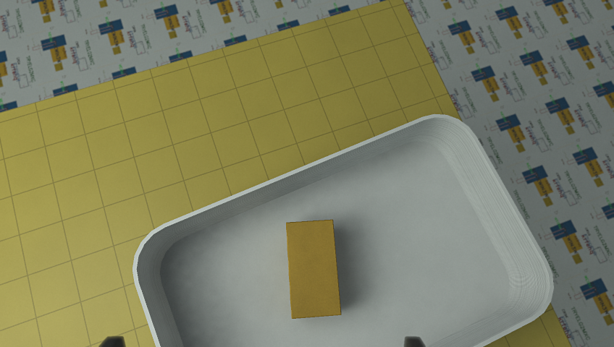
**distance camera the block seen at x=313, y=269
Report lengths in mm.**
313 millimeters

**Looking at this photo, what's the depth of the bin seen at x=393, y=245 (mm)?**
357 millimeters

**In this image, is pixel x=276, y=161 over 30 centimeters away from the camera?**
yes

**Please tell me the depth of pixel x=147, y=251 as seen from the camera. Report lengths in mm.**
304 millimeters

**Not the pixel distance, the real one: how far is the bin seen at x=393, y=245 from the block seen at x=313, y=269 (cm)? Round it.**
8 centimeters

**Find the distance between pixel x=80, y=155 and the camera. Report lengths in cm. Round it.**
37 centimeters

